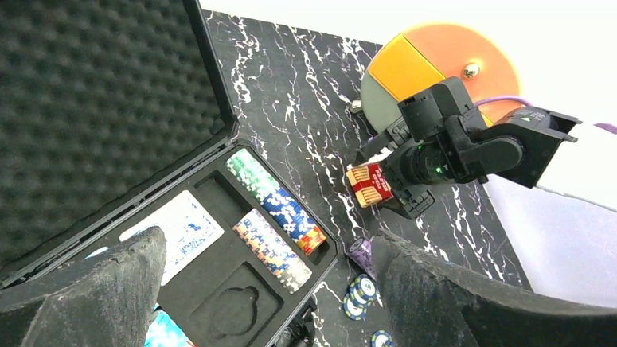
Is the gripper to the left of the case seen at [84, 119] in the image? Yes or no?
no

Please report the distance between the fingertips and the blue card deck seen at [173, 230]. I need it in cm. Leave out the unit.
24.2

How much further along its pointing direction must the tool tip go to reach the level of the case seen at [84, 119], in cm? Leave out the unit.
19.2

